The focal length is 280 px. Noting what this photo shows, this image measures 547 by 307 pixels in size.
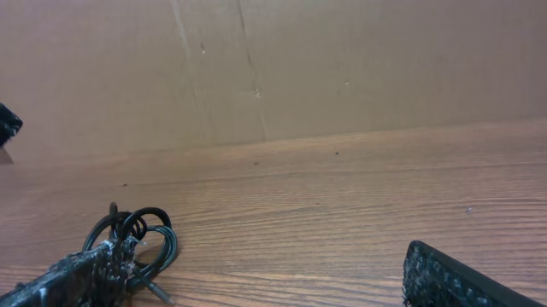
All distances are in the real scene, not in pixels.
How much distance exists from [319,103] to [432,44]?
0.767 feet

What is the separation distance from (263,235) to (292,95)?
33.5 cm

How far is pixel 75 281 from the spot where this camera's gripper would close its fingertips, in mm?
55

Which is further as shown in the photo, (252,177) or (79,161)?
(79,161)

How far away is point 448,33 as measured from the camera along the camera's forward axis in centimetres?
49.9

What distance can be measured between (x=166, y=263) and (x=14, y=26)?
713 mm

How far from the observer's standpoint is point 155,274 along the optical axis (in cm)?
34.3

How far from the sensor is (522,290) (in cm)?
24.5

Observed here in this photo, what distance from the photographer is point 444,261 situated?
77mm

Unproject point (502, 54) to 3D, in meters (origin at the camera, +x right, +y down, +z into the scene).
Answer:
(0.417, -0.178, 0.498)

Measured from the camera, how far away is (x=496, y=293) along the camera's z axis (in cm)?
6.2

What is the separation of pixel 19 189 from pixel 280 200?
66.9 cm

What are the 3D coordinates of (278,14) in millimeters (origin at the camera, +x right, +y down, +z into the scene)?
(13, -269, 538)

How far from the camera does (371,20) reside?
0.51 m

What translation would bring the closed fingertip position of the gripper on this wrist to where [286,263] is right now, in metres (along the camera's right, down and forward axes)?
(0.018, 0.094, 0.225)

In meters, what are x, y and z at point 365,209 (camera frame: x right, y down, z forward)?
(0.128, 0.078, 0.378)

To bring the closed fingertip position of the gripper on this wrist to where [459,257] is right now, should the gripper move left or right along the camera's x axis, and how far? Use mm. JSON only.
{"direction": "right", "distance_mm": 194}

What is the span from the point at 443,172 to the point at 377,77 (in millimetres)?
232

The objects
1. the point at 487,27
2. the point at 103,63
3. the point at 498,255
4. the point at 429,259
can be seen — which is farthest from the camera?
the point at 103,63

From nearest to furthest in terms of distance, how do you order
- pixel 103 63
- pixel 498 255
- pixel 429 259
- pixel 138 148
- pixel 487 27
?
pixel 429 259
pixel 498 255
pixel 487 27
pixel 103 63
pixel 138 148

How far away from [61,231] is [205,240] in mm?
279

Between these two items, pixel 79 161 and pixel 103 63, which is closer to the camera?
pixel 103 63

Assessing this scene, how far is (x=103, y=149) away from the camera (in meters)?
0.77

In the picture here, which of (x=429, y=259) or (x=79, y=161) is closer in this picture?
(x=429, y=259)

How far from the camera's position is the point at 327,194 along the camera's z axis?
424 millimetres

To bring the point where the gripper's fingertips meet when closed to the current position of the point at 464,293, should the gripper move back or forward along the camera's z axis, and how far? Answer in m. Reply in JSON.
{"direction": "back", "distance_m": 0.027}

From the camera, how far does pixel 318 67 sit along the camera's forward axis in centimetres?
56.7
